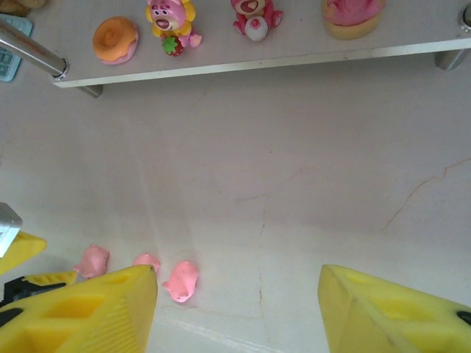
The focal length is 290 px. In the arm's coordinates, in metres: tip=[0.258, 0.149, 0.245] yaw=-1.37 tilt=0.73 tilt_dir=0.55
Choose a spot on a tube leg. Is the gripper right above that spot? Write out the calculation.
Tube leg: pixel (29, 50)
Going straight down, the gripper lands at: (300, 250)
Gap right in the picture ~ -0.290 m
Gap up in the picture ~ 0.225 m
Picture right, in the arm's axes = (cos(yaw), sin(yaw)) = (cos(-1.37), sin(-1.37)) = (0.199, -0.980)
Picture up, in the arm's axes = (-sin(yaw), cos(yaw)) = (0.980, 0.199)
Move = gap right * picture right + gap up * picture up = -0.290 * (0.199, -0.980) + 0.225 * (0.980, 0.199) = (0.163, 0.329) m
Target = tip + move = (0.258, 0.149) + (0.163, 0.329) = (0.421, 0.478) m
Length of the move = sqrt(0.163**2 + 0.329**2) = 0.367 m
Lined up (within 0.02 m)? 0.367 >= 0.02, so no
